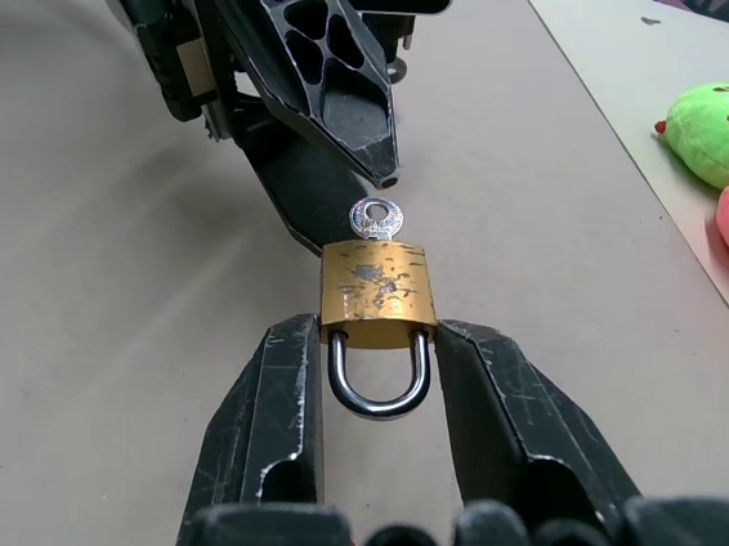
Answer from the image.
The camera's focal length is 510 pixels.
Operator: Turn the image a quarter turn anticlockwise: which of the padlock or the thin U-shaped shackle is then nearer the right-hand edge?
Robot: the thin U-shaped shackle
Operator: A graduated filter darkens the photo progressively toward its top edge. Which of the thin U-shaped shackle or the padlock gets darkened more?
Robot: the padlock
